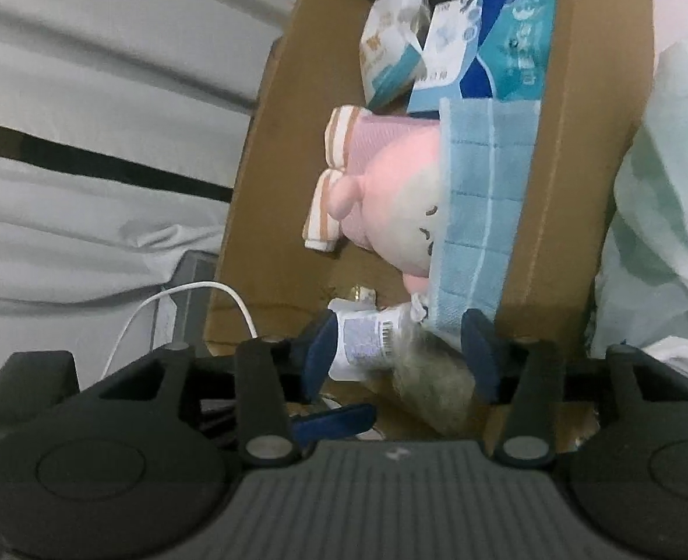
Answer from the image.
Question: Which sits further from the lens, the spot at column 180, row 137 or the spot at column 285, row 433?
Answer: the spot at column 180, row 137

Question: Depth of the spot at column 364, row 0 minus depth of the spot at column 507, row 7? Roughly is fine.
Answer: approx. 6 inches

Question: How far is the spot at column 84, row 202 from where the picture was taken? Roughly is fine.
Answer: approx. 43 inches

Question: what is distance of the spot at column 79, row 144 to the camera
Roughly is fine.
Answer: approx. 44 inches

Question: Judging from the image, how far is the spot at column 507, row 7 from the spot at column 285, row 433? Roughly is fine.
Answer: approx. 11 inches

